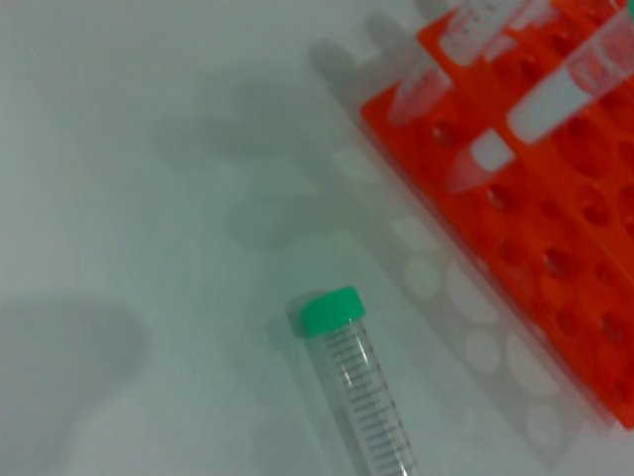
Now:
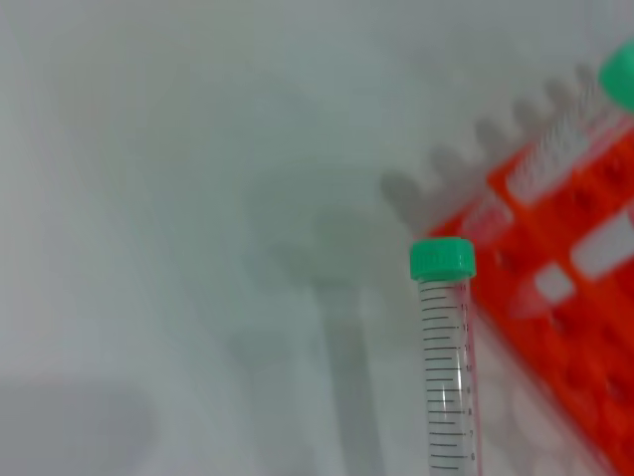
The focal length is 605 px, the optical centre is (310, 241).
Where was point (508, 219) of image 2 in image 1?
[443, 84]
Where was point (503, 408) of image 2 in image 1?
[438, 286]
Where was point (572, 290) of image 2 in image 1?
[511, 156]
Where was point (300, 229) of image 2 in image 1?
[217, 104]
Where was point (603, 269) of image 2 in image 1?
[542, 132]
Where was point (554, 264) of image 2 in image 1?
[492, 130]
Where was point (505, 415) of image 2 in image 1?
[440, 293]
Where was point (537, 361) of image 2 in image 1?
[474, 237]
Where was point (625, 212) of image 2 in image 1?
[565, 68]
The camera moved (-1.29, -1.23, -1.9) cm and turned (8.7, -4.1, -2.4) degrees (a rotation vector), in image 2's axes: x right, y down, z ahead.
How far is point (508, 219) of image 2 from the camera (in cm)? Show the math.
Same point in image 1: (443, 84)
Lens distortion: small
With the camera's turn undone = (443, 84) rotated by (-8.7, 4.1, 2.4) degrees = (490, 184)
Parallax in y = 184 - 219 = -35 px
Pixels from centre = 184 - 241 = -57 px
Depth = (focal length * move down - pixels from centre * move ahead) / parallax = (605 * (-1.23) - (-57) * (-1.9)) / (-35) = (-744.15 - 108.3) / (-35) = -852.45 / (-35) = 24.4 cm
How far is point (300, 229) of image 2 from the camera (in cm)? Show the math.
Same point in image 1: (217, 104)
Lens distortion: small
With the camera's turn undone = (217, 104) rotated by (-8.7, 4.1, 2.4) degrees = (266, 196)
Parallax in x = 266 - 300 = -34 px
Pixels from centre = 266 - 310 = -44 px
Depth = (focal length * move right - pixels from centre * move ahead) / parallax = (605 * (-1.29) - (-44) * (-1.9)) / (-34) = (-780.45 - 83.6) / (-34) = -864.05 / (-34) = 25.4 cm
